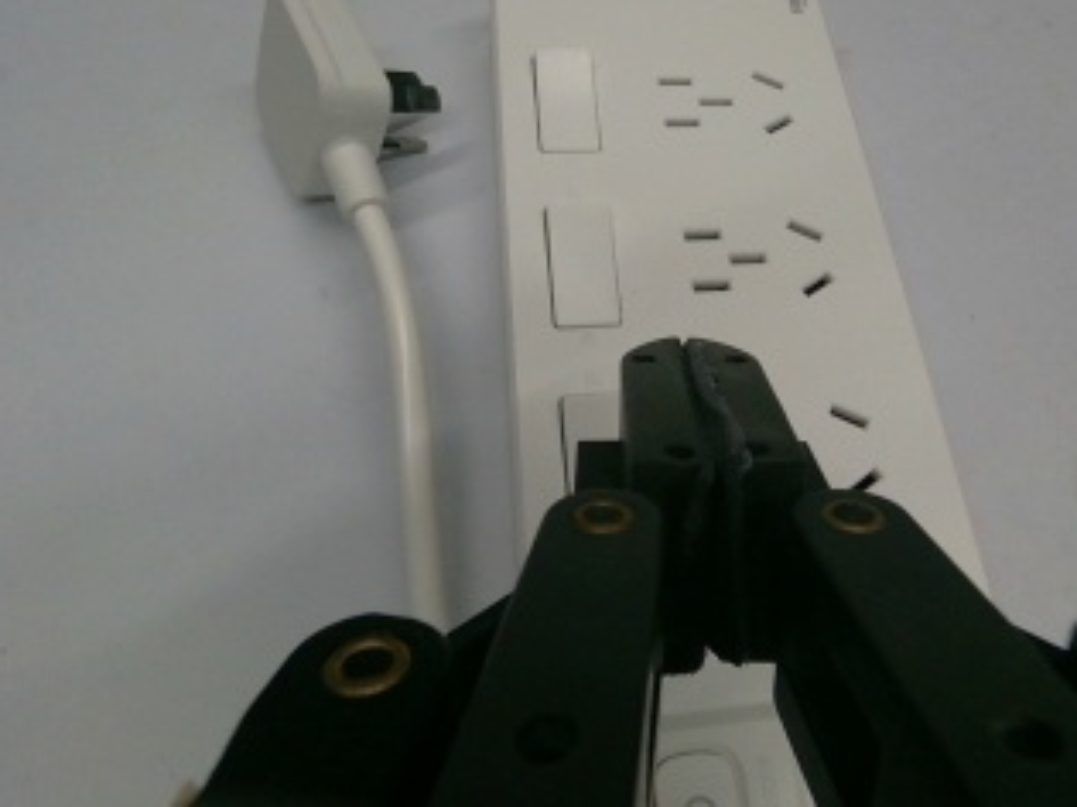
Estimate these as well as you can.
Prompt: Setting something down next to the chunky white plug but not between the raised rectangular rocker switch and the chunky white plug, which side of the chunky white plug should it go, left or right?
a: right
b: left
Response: b

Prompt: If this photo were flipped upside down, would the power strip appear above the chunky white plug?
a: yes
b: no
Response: a

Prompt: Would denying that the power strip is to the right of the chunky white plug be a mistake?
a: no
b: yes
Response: b

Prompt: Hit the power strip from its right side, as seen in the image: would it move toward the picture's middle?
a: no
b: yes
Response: b

